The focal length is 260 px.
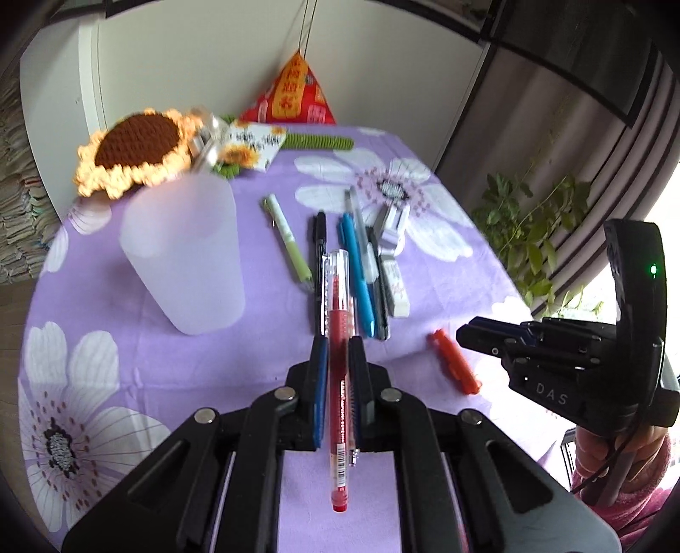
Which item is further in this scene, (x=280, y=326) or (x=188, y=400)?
(x=280, y=326)

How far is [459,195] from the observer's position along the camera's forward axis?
2.804ft

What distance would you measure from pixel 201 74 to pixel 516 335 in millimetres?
720

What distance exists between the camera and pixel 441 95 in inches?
24.48

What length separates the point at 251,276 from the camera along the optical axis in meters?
0.218

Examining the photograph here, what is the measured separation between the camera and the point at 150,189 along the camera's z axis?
0.124 metres

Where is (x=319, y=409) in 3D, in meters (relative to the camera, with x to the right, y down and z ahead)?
(-0.007, 0.042, 0.075)

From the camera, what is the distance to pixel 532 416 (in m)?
0.182

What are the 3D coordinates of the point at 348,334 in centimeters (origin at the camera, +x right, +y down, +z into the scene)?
(0.4, 2.8, 12.6)

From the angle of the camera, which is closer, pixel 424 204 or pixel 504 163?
pixel 424 204

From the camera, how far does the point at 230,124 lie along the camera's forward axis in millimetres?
314

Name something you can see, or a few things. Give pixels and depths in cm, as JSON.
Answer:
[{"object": "crocheted sunflower", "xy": [136, 149], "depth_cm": 21.1}, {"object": "red gel pen", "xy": [339, 336], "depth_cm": 12.3}, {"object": "green pen", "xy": [287, 245], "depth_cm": 23.9}, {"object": "frosted plastic cup", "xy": [185, 255], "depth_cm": 11.0}, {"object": "red pouch", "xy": [293, 94], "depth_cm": 42.2}]

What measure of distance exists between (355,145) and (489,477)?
1.507ft

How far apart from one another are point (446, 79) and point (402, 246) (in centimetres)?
68.4

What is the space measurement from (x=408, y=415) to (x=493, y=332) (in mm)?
126

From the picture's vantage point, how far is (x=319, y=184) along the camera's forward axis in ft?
1.041

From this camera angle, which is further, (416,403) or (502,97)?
(502,97)

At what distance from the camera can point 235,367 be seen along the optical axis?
0.169 m
